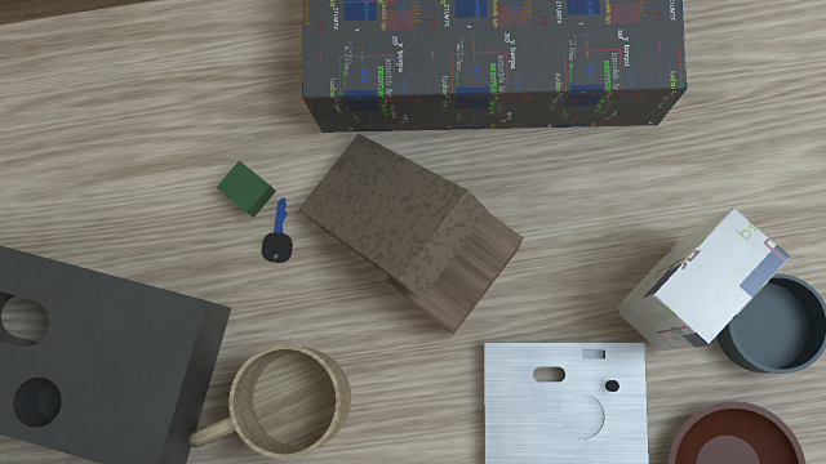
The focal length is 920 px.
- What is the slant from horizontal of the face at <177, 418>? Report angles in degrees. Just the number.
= 89
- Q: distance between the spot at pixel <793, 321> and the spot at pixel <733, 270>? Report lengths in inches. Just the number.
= 5.9
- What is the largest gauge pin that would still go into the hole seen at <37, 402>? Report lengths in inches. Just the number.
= 1.3
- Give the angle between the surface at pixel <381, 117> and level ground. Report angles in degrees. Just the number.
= 90
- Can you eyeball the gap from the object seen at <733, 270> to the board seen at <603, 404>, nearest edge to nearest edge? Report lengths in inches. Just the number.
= 0.2
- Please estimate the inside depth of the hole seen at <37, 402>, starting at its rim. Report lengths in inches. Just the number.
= 1.5
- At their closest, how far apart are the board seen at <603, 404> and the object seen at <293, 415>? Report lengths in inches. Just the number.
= 3.7
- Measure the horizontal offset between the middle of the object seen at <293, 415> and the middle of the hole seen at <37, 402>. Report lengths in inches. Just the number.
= 6.4
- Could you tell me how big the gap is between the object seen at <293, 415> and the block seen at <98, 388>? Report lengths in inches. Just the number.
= 0.3
